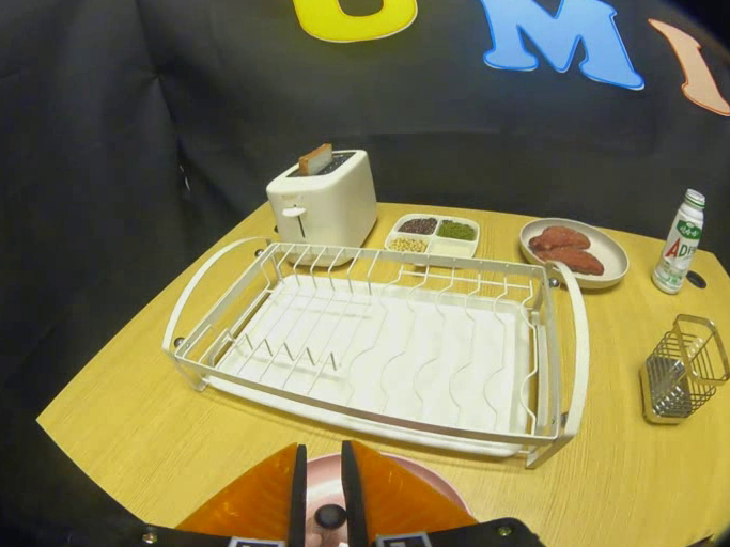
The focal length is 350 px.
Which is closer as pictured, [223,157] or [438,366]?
[438,366]

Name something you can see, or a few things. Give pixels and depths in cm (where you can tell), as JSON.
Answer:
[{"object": "small bottle", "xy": [680, 244]}, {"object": "wire basket", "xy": [684, 369]}, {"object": "white toaster", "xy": [323, 202], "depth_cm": 49.9}, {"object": "white dish rack", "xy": [376, 339], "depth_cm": 41.1}, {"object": "divided snack tray", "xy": [434, 233], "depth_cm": 61.4}]

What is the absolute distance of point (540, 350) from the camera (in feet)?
1.176

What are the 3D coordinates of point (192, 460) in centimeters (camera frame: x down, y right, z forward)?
(22.2, -17.6, 28.2)

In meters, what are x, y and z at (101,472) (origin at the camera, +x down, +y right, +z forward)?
(0.262, -0.305, 0.256)

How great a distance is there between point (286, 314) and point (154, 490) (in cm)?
31.1

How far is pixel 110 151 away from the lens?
0.667 m

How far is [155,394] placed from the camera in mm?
365

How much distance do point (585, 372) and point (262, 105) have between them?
33.71 inches

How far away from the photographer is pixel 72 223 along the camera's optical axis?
0.623 metres

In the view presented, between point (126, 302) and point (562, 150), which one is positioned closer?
point (562, 150)

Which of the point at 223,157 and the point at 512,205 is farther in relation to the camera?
the point at 223,157

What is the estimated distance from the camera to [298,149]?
791 mm

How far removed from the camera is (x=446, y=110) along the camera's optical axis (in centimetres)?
64.4

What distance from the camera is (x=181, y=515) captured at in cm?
22.2

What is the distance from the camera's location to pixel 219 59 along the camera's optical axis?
26.11 inches

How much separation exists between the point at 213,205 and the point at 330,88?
54.4 centimetres

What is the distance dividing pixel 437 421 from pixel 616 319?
12.18 inches
